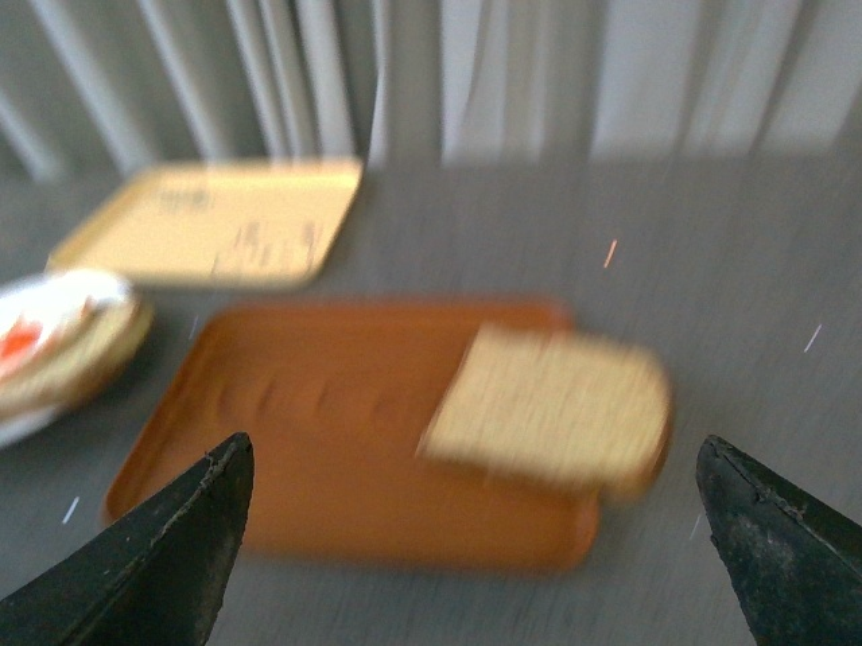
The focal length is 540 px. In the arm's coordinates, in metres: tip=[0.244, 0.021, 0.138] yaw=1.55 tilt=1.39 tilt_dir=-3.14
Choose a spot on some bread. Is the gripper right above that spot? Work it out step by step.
Bread: at (563, 411)
Spot straight below the gripper: below the picture
Error right in the picture ≈ 0.053 m
Error up in the picture ≈ 0.152 m
Picture right, in the arm's axes = (cos(yaw), sin(yaw)) = (cos(1.55), sin(1.55)) = (0.021, 1.000)
Picture up, in the arm's axes = (-sin(yaw), cos(yaw)) = (-1.000, 0.021)
Move = error right × picture right + error up × picture up = 0.053 × (0.021, 1.000) + 0.152 × (-1.000, 0.021) = (-0.151, 0.056) m
Target = tip + move = (0.244, 0.021) + (-0.151, 0.056) = (0.093, 0.077) m
Length of the move = √((-0.151)² + 0.056²) = 0.161 m
Lined up (within 0.02 m)? 0.161 ≥ 0.02, so no
